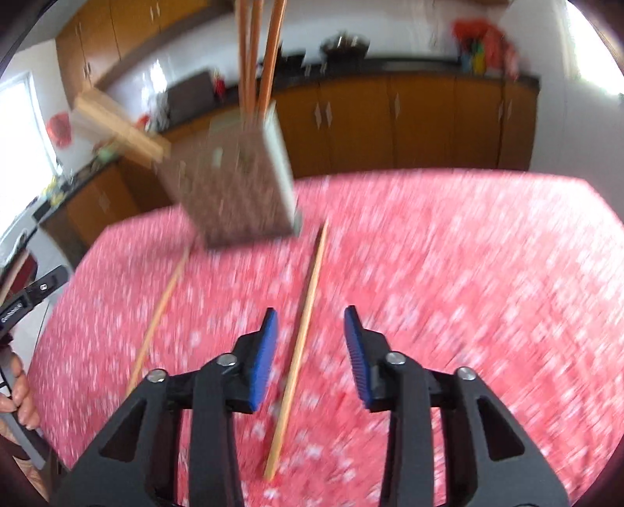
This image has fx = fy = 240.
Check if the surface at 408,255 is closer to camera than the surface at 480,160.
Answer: Yes.
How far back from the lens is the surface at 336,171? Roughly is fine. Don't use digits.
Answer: Fifty-five inches.
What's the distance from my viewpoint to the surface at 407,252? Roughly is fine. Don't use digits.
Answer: Nine inches.
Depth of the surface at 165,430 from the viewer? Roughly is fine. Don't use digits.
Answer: Two inches.
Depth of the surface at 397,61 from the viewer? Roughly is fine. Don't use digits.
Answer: Fifty inches.
